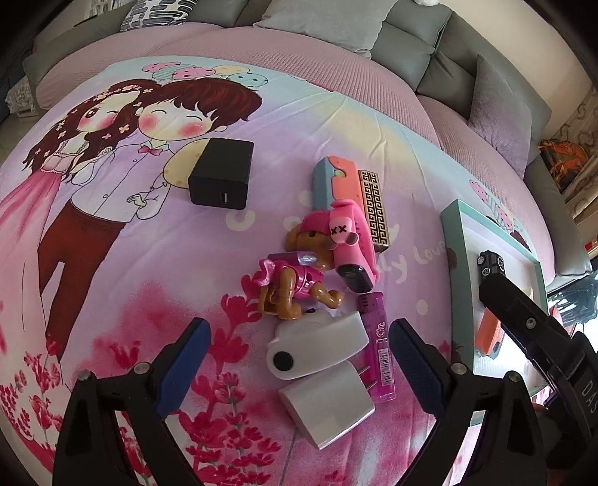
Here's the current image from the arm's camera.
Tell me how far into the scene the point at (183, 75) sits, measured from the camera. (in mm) 216mm
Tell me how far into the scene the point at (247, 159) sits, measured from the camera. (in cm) 15.3cm
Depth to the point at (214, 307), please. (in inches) 5.1in
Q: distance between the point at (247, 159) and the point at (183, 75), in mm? 231mm
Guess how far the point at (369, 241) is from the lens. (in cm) 16.2cm
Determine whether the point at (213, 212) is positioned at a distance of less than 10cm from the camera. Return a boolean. false
